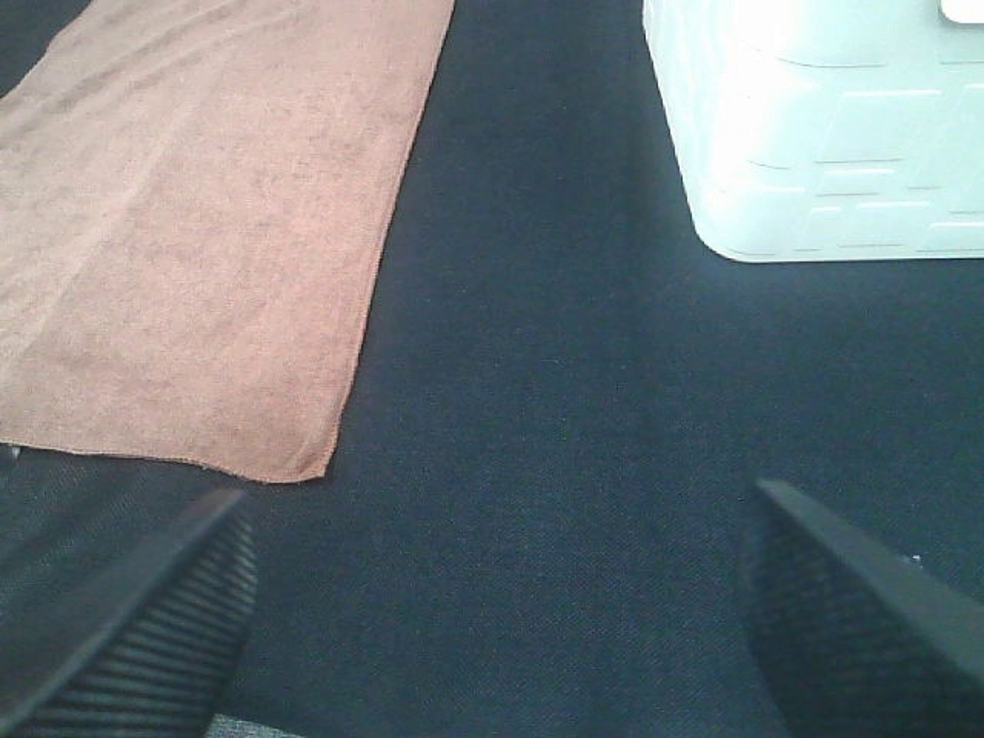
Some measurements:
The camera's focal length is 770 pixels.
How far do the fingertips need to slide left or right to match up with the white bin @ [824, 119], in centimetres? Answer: right by 17.4 cm
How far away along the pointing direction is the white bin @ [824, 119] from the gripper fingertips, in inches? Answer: ~11.8 in
